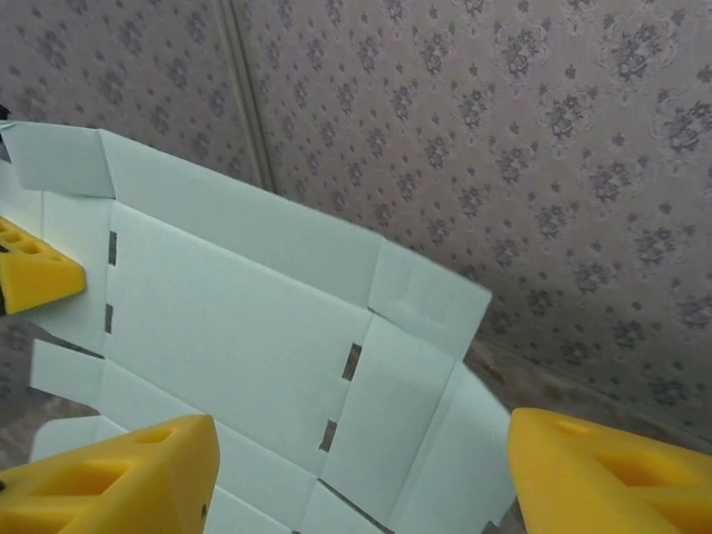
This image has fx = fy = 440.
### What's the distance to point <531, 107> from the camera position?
50.4 centimeters

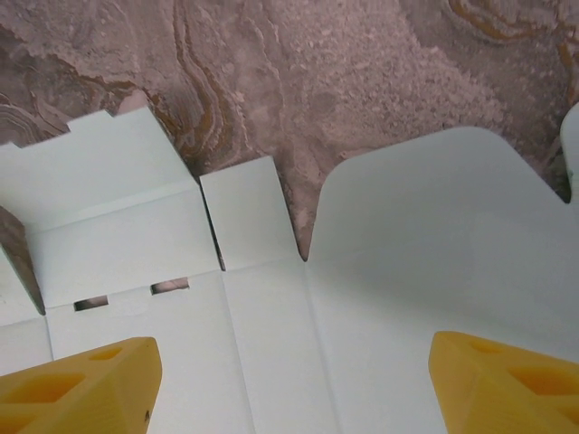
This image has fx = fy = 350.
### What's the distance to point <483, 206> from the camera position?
13.9 centimeters

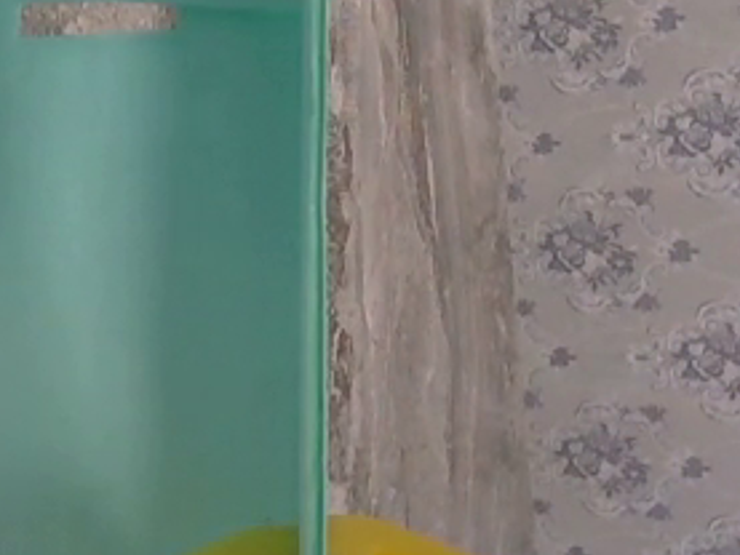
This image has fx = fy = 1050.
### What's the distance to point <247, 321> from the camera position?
12.4 centimeters

